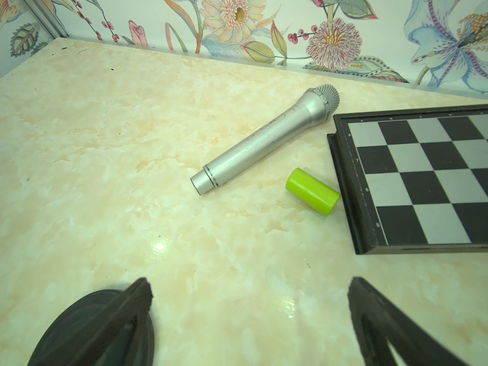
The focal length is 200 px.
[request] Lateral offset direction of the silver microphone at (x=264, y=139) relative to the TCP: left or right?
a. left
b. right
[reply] b. right
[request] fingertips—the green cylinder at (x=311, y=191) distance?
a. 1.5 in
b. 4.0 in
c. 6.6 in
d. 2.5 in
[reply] c. 6.6 in
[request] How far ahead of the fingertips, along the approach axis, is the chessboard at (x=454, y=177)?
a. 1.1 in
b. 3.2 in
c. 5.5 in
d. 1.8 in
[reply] c. 5.5 in
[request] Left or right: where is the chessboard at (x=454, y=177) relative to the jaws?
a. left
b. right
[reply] b. right
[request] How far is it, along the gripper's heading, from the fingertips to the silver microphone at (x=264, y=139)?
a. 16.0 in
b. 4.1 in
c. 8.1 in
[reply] c. 8.1 in
